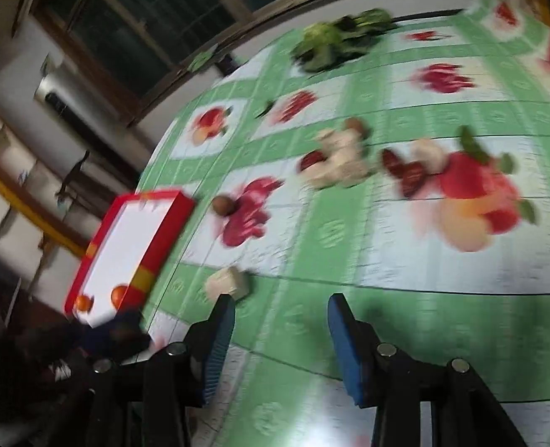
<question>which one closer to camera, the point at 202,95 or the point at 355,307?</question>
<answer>The point at 355,307.</answer>
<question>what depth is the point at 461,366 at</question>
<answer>~2.3 in.</answer>
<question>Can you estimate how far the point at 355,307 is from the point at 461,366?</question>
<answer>~3.2 in.</answer>
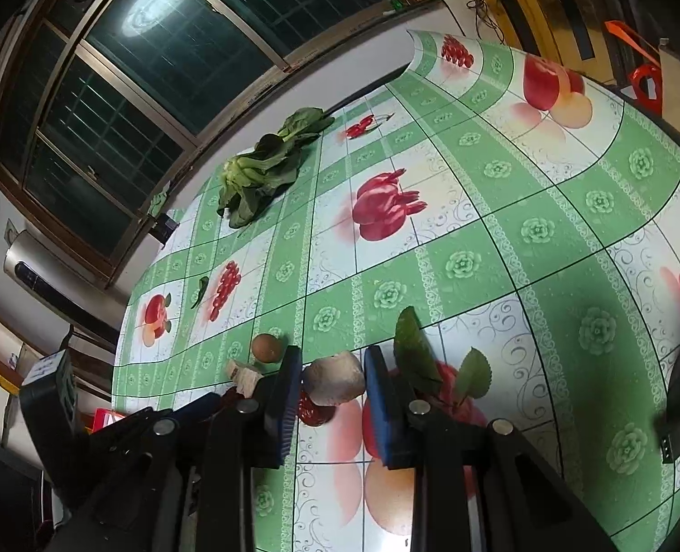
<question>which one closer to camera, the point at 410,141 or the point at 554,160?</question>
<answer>The point at 554,160.</answer>
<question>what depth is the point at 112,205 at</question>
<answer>~51.5 in.</answer>
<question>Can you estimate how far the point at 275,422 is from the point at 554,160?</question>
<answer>~8.6 in.</answer>
